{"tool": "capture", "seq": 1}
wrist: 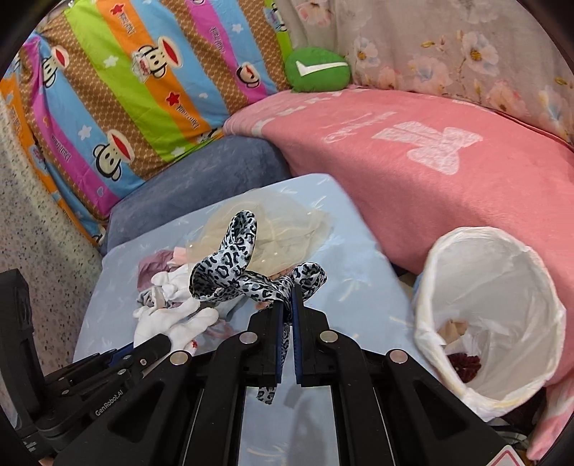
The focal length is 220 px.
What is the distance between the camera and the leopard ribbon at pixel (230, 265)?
The distance between the lens and the leopard ribbon at pixel (230, 265) is 0.12 m.
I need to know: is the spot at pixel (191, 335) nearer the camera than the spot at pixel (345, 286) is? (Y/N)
Y.
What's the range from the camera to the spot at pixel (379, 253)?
From where the picture was taken, the spot at pixel (379, 253) is about 0.29 m away.
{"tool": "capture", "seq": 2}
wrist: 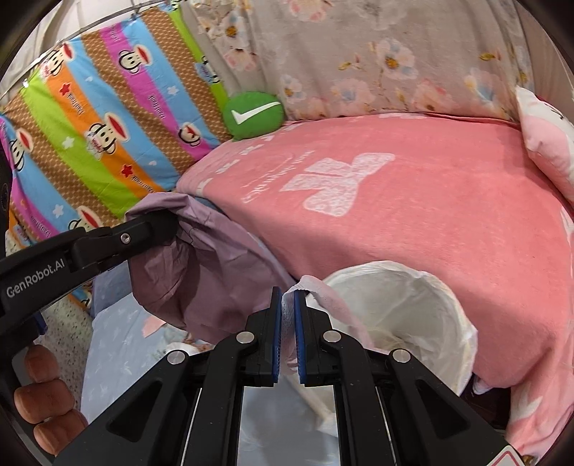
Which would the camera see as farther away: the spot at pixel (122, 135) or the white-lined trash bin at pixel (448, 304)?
For the spot at pixel (122, 135) versus the white-lined trash bin at pixel (448, 304), the deeper object is the spot at pixel (122, 135).
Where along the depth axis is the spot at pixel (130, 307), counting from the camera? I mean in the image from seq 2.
The distance between the lens and the spot at pixel (130, 307) is 0.50 m.
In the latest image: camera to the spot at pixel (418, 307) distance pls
The spot at pixel (418, 307) has a depth from the camera of 0.31 m.
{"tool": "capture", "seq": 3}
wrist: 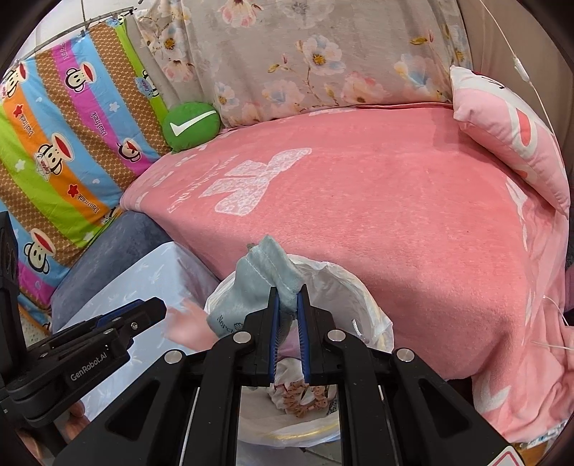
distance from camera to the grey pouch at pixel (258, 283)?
The grey pouch at pixel (258, 283) has a depth from the camera of 0.14 m.
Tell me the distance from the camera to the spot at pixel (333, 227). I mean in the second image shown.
From where the picture was taken, the spot at pixel (333, 227) is about 0.39 m away.
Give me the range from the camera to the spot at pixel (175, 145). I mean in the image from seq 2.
The picture puts the spot at pixel (175, 145) at a depth of 0.97 m.
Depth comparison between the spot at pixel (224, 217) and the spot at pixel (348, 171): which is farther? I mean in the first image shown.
Depth comparison of the spot at pixel (224, 217) and the spot at pixel (348, 171): the farther is the spot at pixel (348, 171).
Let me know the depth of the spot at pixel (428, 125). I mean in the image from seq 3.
The distance between the lens and the spot at pixel (428, 125) is 0.44 m.
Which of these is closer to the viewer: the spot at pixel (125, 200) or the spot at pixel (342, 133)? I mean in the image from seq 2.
Of the spot at pixel (125, 200) and the spot at pixel (342, 133), the camera is closer to the spot at pixel (342, 133).
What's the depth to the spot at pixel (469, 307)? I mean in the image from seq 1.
The spot at pixel (469, 307) has a depth from the camera of 0.31 m.
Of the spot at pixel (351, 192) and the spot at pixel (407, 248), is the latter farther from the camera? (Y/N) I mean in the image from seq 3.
N.
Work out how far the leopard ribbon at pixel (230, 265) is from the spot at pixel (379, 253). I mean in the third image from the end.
The real-world distance between the leopard ribbon at pixel (230, 265) and the spot at pixel (379, 253) is approximately 0.23 m.
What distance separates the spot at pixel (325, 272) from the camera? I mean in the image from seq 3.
The range from the camera to the spot at pixel (325, 272) is 0.30 m.
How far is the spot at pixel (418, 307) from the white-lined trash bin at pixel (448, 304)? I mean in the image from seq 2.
Taking depth into account, the spot at pixel (418, 307) and the white-lined trash bin at pixel (448, 304) are 0.08 m apart.
